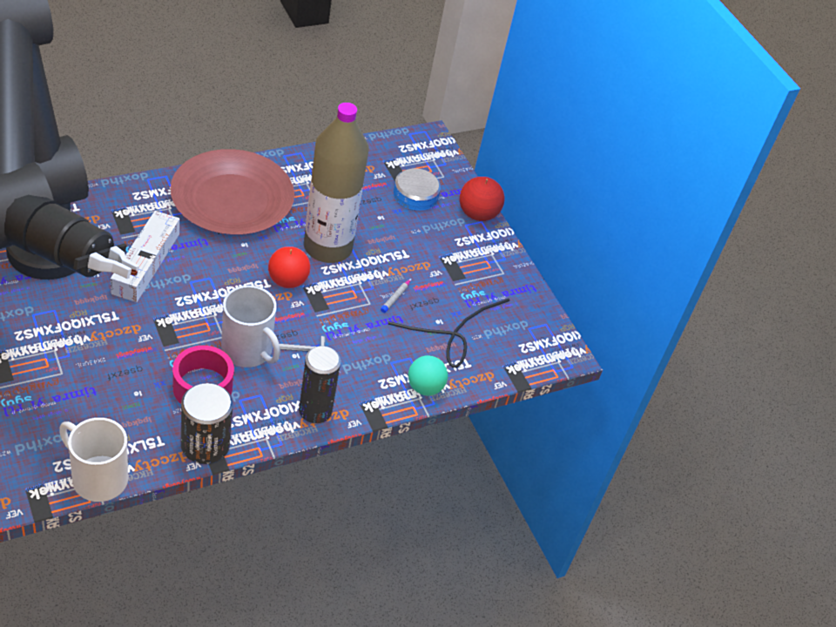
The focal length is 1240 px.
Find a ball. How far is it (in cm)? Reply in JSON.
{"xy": [428, 375], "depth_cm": 195.6}
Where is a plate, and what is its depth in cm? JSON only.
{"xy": [232, 192], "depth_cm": 223.6}
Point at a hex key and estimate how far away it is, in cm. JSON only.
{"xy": [302, 347], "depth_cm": 201.7}
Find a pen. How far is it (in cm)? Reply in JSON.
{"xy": [394, 296], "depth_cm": 211.9}
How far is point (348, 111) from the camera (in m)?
1.957
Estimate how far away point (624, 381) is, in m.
2.262
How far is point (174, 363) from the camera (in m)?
1.906
